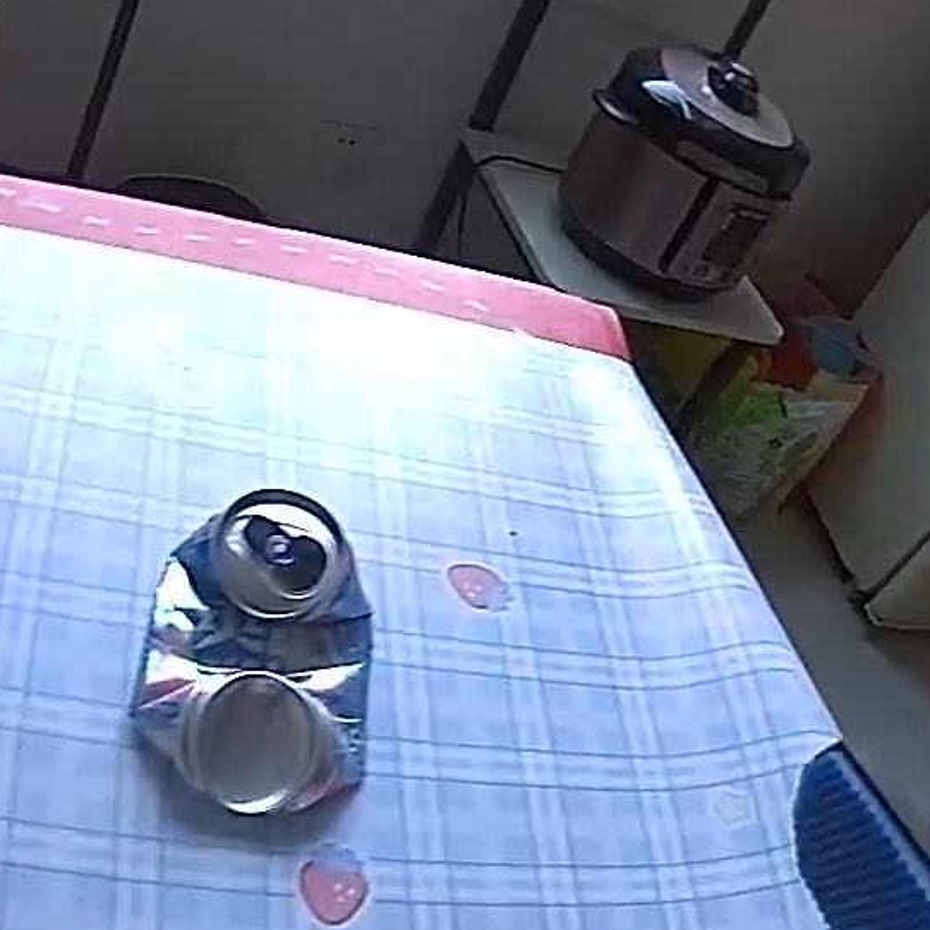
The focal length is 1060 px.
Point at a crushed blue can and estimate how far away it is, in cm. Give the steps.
Position in the image: (256, 652)
Endpoints: (144, 643), (370, 659)
Size in pixels = √((370 - 144)² + (659 - 643)²) = 227 px
Actual size ≈ 8.8 cm
Depth = focal length × actual size / size in pixels = 1060 × 8.8 / 227 = 41.1 cm
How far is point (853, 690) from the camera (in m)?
1.58
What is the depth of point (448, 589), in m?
0.45
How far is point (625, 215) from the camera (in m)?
1.25
